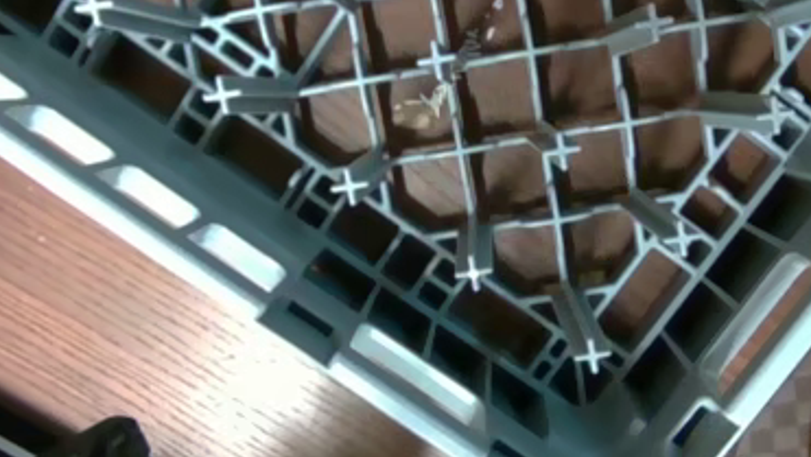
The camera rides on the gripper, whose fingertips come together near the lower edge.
> how far is the grey dish rack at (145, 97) in front of gripper along the direction its pointing
Approx. 0.245 metres
> Is the grey dish rack located at the right of the gripper, in this picture? (Y/N)
N
